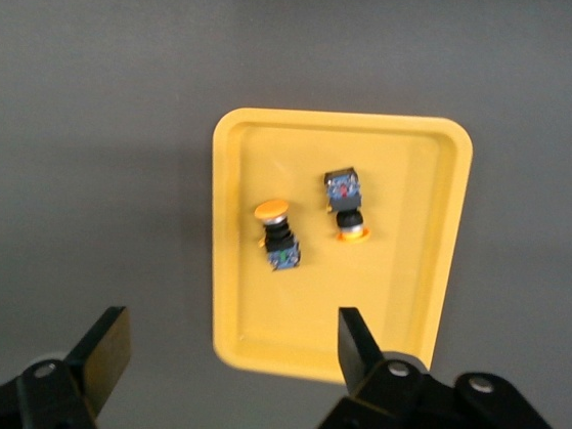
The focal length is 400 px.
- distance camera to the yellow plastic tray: 52 centimeters.
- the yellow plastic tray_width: 26 centimeters.
